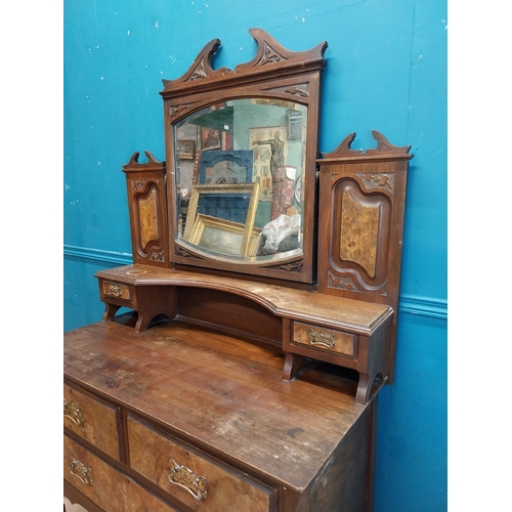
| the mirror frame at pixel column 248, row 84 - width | 0.49 m. |
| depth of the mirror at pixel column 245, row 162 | 1.52 m. |
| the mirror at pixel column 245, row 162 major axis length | 0.82 m. |
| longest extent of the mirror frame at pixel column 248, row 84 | 0.79 m. |
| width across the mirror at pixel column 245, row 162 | 0.49 m. |
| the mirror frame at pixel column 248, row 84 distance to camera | 1.47 m. |
